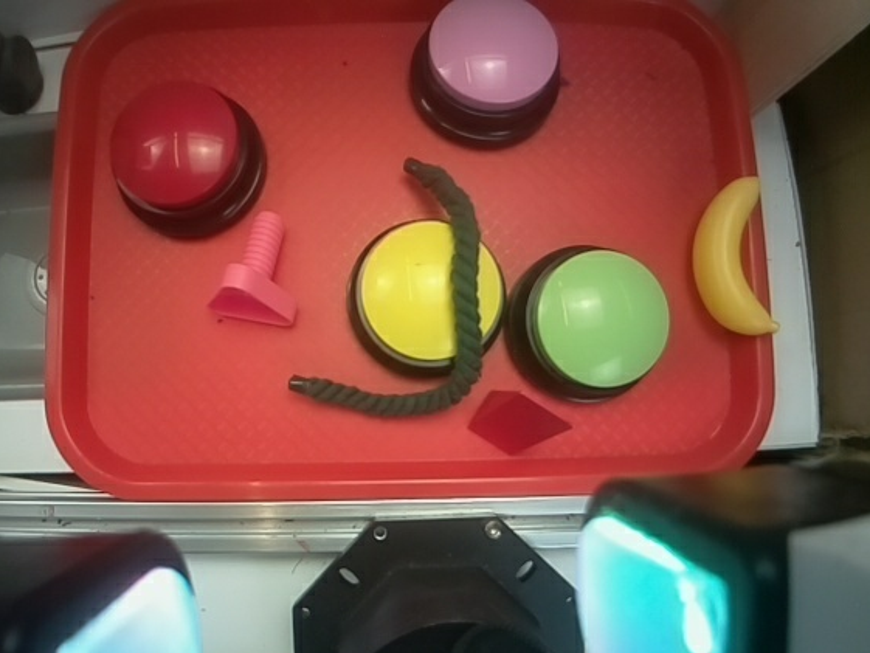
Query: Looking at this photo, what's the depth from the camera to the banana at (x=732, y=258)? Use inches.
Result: The camera is 11.3 in from the banana at (x=732, y=258).
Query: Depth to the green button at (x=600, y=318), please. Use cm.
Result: The depth is 26.1 cm.
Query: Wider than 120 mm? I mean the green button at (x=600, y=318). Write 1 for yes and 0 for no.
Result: 0
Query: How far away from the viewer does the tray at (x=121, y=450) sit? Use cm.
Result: 28.5 cm.
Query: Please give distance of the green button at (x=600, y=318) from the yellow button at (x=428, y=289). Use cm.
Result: About 9.0 cm, straight-line.
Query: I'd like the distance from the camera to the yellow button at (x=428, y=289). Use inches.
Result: Close to 10.0 in.
